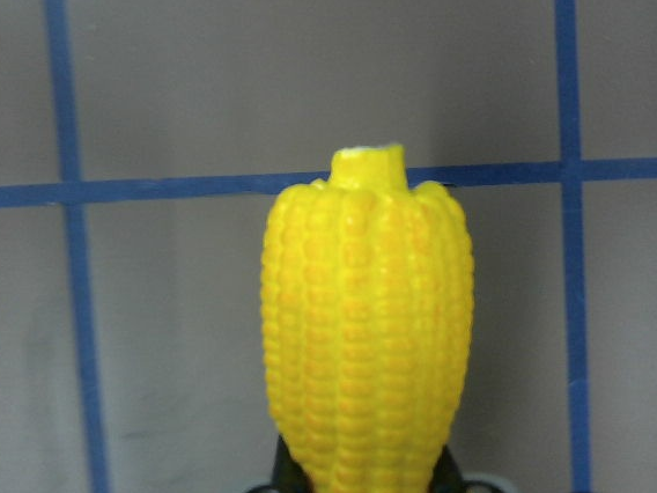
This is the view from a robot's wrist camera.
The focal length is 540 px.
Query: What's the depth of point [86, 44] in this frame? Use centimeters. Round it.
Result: Maybe 24 cm.
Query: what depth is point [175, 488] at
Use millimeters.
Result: Looks like 253 mm.
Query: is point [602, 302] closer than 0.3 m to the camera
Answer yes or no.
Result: yes
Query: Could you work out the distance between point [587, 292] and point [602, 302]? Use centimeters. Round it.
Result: roughly 1 cm
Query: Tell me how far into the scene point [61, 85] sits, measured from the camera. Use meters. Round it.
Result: It's about 0.24 m away.
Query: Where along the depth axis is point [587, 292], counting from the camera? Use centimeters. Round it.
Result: Looks like 25 cm.
